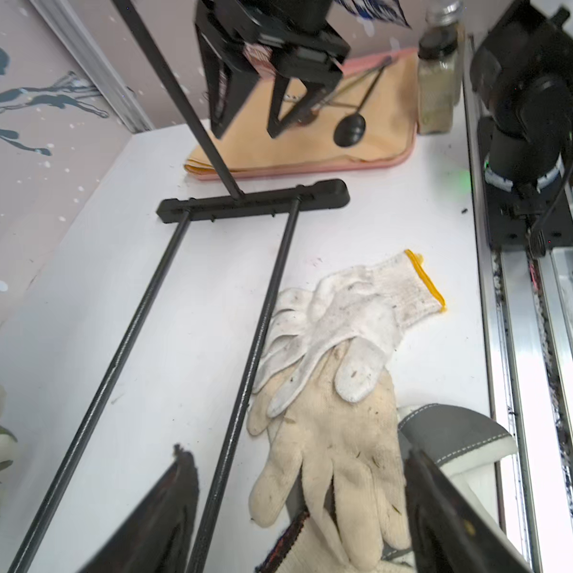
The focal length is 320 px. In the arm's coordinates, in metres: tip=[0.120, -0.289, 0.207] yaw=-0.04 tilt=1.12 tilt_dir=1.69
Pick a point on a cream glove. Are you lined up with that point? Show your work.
Cream glove: at (335, 437)
Going straight down, the gripper lands at: (374, 499)
Gap right in the picture ~ -0.025 m
Gap up in the picture ~ 0.039 m
Picture right, in the arm's axes = (cos(yaw), sin(yaw)) = (cos(-0.04), sin(-0.04)) = (0.999, -0.040)
Picture up, in the arm's axes = (-sin(yaw), cos(yaw)) = (0.040, 0.999)
Move = gap right * picture right + gap up * picture up = -0.025 * (0.999, -0.040) + 0.039 * (0.040, 0.999) = (-0.023, 0.040) m
Target = tip + move = (0.120, -0.289) + (-0.023, 0.040) = (0.097, -0.249) m
Distance to move = sqrt((-0.023)**2 + 0.040**2) = 0.046 m
Lined up (within 0.02 m)? 0.046 >= 0.02, so no
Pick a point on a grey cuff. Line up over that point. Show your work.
Grey cuff: at (452, 431)
Going straight down, the gripper lands at: (374, 499)
Gap right in the picture ~ 0.063 m
Gap up in the picture ~ 0.037 m
Picture right, in the arm's axes = (cos(yaw), sin(yaw)) = (cos(-0.04), sin(-0.04)) = (0.999, -0.040)
Picture up, in the arm's axes = (-sin(yaw), cos(yaw)) = (0.040, 0.999)
Move = gap right * picture right + gap up * picture up = 0.063 * (0.999, -0.040) + 0.037 * (0.040, 0.999) = (0.064, 0.034) m
Target = tip + move = (0.120, -0.289) + (0.064, 0.034) = (0.184, -0.255) m
Distance to move = sqrt(0.064**2 + 0.034**2) = 0.072 m
Lined up before the move (within 0.02 m)? 0.072 >= 0.02, so no
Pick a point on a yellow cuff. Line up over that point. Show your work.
Yellow cuff: at (427, 280)
Going straight down, the gripper lands at: (374, 499)
Gap right in the picture ~ 0.076 m
Gap up in the picture ~ 0.176 m
Picture right, in the arm's axes = (cos(yaw), sin(yaw)) = (cos(-0.04), sin(-0.04)) = (0.999, -0.040)
Picture up, in the arm's axes = (-sin(yaw), cos(yaw)) = (0.040, 0.999)
Move = gap right * picture right + gap up * picture up = 0.076 * (0.999, -0.040) + 0.176 * (0.040, 0.999) = (0.083, 0.173) m
Target = tip + move = (0.120, -0.289) + (0.083, 0.173) = (0.203, -0.116) m
Distance to move = sqrt(0.083**2 + 0.173**2) = 0.192 m
Lined up before the move (within 0.02 m)? 0.192 >= 0.02, so no
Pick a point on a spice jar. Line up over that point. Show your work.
Spice jar: at (438, 79)
Going straight down, the gripper lands at: (374, 499)
Gap right in the picture ~ 0.138 m
Gap up in the picture ~ 0.393 m
Picture right, in the arm's axes = (cos(yaw), sin(yaw)) = (cos(-0.04), sin(-0.04)) = (0.999, -0.040)
Picture up, in the arm's axes = (-sin(yaw), cos(yaw)) = (0.040, 0.999)
Move = gap right * picture right + gap up * picture up = 0.138 * (0.999, -0.040) + 0.393 * (0.040, 0.999) = (0.154, 0.387) m
Target = tip + move = (0.120, -0.289) + (0.154, 0.387) = (0.274, 0.098) m
Distance to move = sqrt(0.154**2 + 0.387**2) = 0.417 m
Lined up before the move (within 0.02 m)? 0.417 >= 0.02, so no
